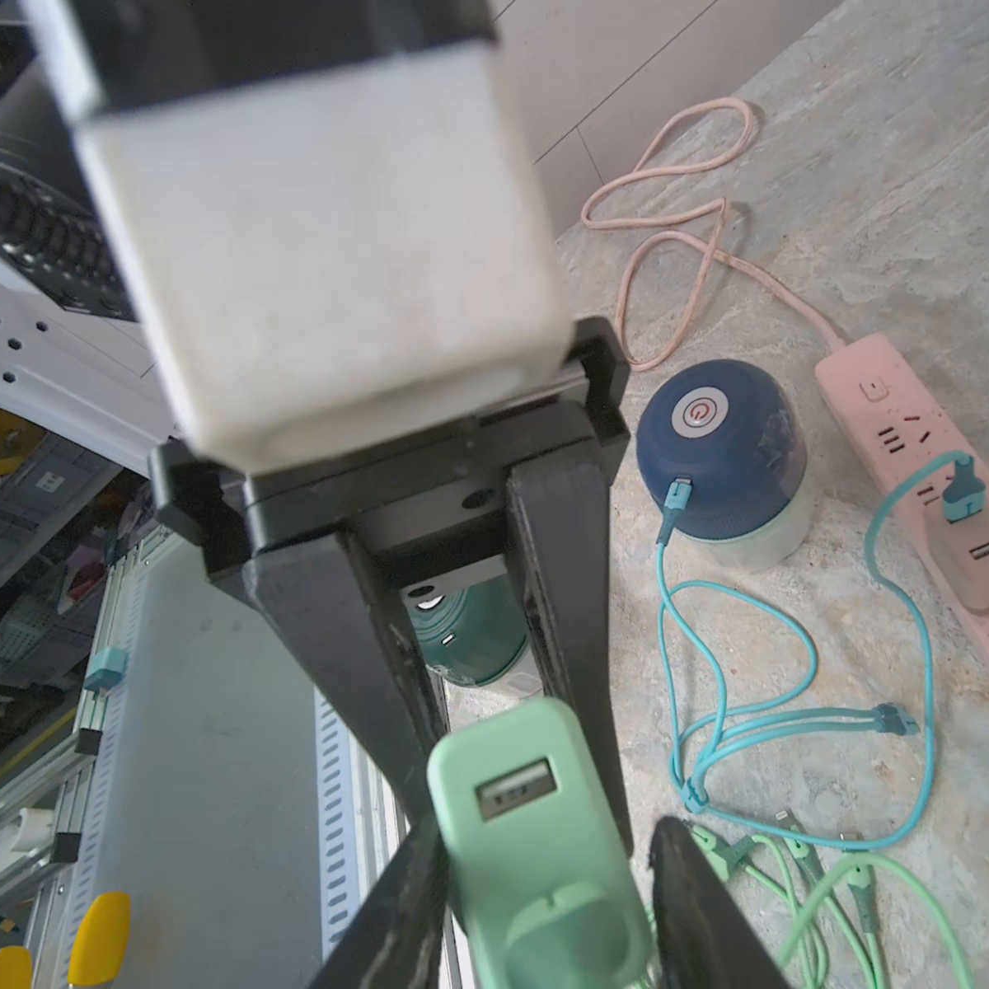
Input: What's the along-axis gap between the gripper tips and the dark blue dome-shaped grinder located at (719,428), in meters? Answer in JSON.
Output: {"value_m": 0.212}
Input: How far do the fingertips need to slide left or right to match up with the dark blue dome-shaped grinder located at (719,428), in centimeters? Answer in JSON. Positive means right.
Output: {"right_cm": 8.7}
